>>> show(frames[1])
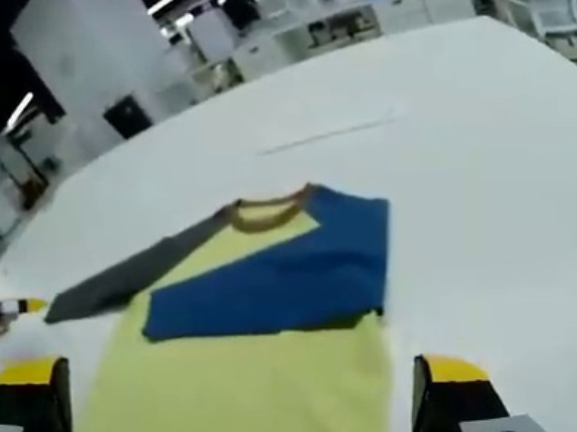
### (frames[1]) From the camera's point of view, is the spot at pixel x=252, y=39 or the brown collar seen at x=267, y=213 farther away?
spot at pixel x=252, y=39

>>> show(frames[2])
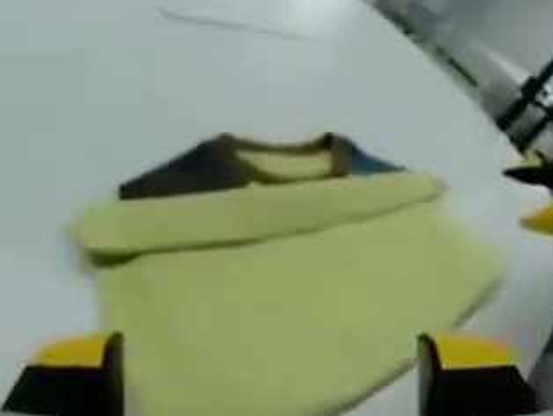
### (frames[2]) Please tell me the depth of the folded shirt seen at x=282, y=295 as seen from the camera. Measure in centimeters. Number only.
24.1

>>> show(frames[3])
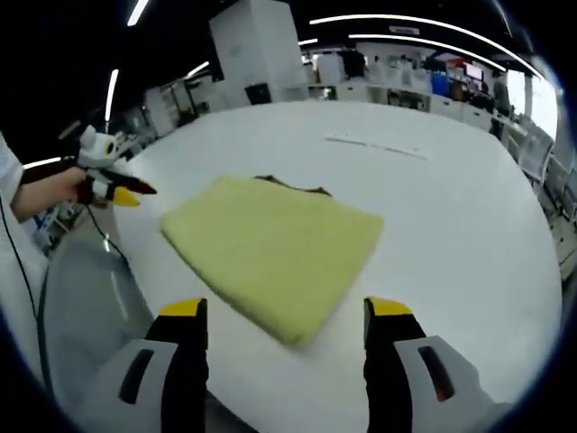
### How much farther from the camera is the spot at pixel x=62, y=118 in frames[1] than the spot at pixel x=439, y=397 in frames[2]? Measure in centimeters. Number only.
264.6

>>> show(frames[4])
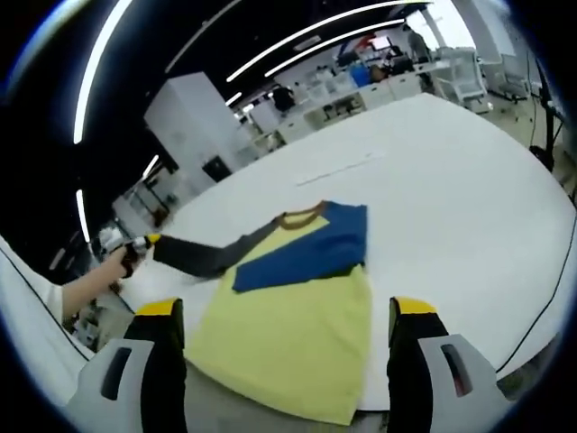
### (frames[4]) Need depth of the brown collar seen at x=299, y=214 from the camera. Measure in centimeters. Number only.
48.7

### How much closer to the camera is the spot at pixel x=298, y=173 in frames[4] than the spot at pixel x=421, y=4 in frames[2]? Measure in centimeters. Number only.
233.5

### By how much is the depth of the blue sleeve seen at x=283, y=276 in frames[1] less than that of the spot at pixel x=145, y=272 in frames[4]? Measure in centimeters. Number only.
65.1

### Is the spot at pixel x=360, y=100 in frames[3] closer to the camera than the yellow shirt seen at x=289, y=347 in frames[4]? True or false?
false

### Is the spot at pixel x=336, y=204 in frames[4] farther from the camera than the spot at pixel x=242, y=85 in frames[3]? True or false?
false

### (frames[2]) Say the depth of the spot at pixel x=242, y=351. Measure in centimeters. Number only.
20.5

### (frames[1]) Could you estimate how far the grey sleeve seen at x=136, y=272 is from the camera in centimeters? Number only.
46.2

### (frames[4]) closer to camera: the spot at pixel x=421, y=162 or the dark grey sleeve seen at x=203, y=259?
spot at pixel x=421, y=162

